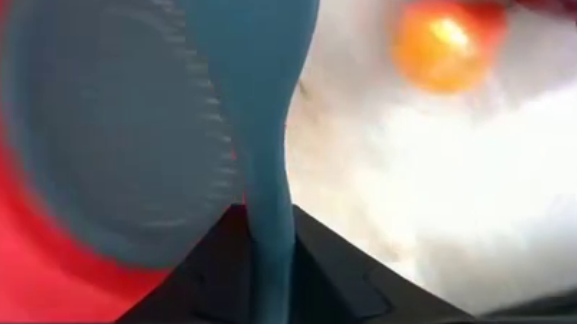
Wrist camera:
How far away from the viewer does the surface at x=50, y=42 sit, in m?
0.168 meters
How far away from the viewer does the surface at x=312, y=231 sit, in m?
0.090 meters
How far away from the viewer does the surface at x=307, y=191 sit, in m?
0.199 meters
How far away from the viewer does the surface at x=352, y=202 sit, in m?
0.198 meters
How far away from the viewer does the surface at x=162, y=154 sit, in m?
0.162 meters
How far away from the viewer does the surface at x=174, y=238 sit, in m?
0.169 meters
